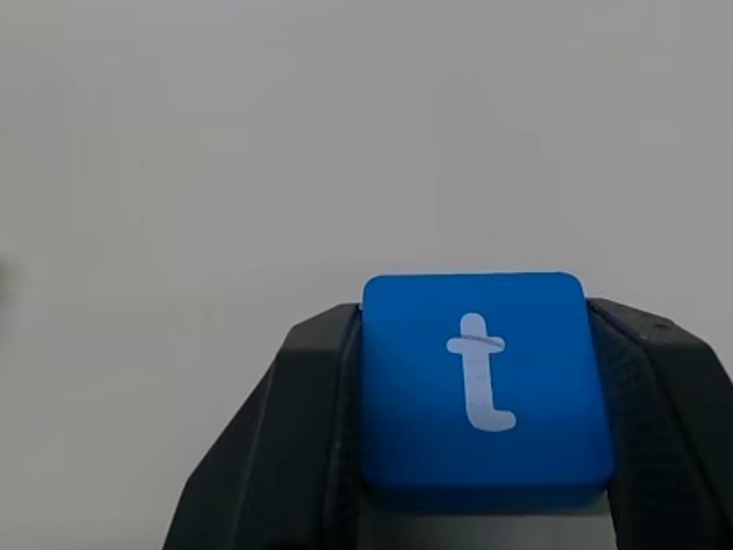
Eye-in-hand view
[INFO] distance from pixel (343,500) to pixel (681,369) (metres): 0.04
[INFO] distance pixel (592,515) to pixel (603,412) (metres): 0.02
[INFO] estimated 3D distance, pixel (547,375) to pixel (418,457) (metres): 0.02
